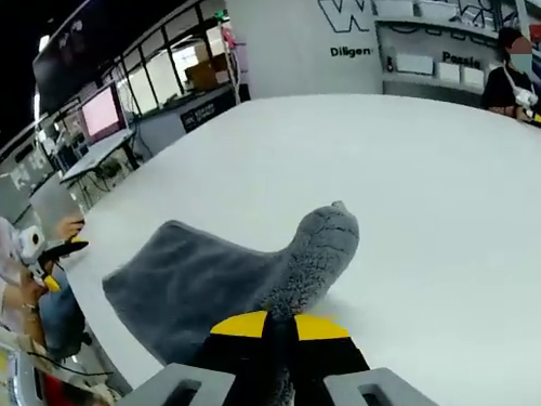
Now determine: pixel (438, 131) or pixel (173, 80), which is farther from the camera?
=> Pixel (173, 80).
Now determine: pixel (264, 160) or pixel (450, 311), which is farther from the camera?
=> Pixel (264, 160).
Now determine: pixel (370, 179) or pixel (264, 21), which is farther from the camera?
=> Pixel (264, 21).
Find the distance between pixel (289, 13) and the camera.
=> Around 194.9 centimeters.
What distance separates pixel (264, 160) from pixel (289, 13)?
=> Around 251.6 centimeters.
